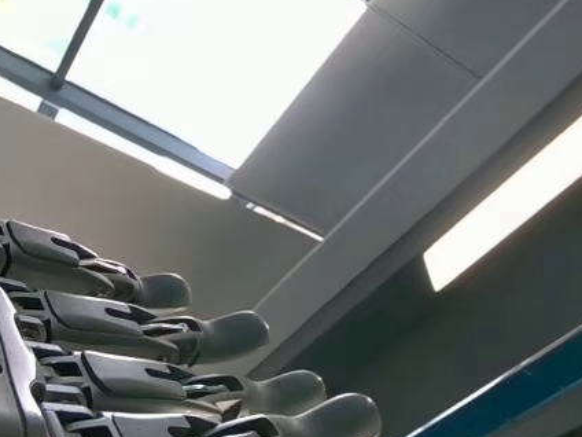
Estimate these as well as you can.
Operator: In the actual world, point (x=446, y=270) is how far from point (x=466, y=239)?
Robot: 13.6 cm.
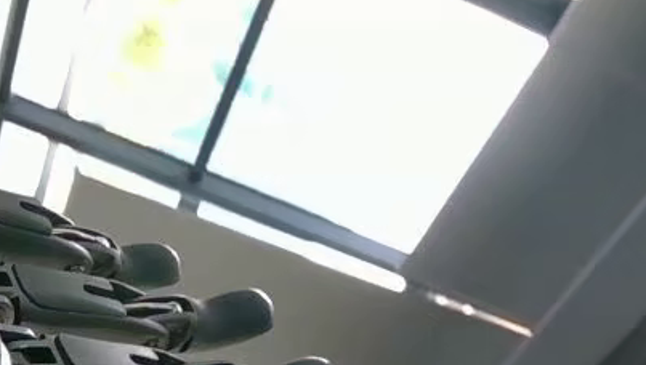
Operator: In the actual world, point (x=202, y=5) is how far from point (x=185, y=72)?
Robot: 30.0 cm.
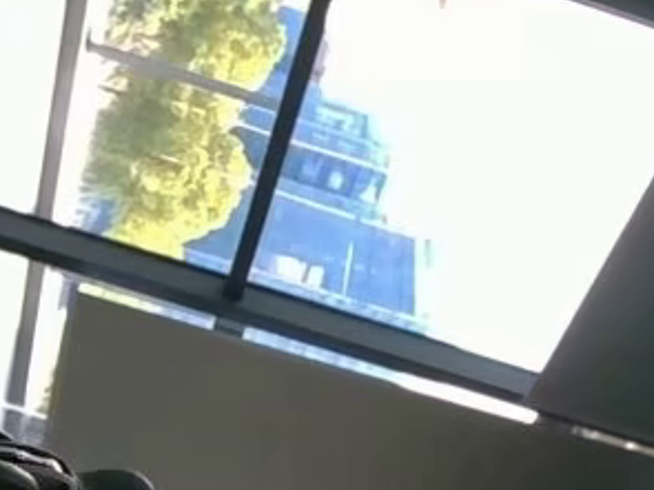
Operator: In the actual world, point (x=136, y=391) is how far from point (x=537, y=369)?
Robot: 130.9 cm.
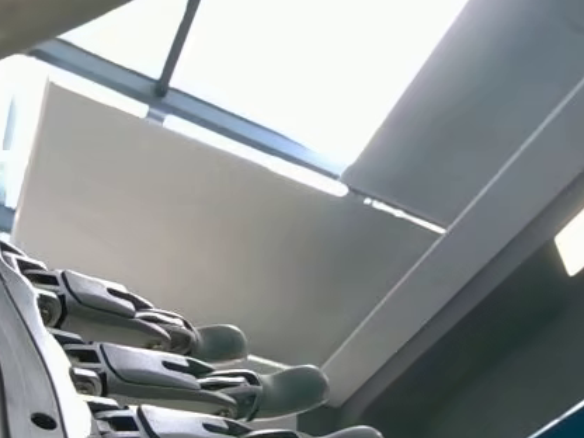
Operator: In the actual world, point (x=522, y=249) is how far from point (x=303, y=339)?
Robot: 145.5 cm.
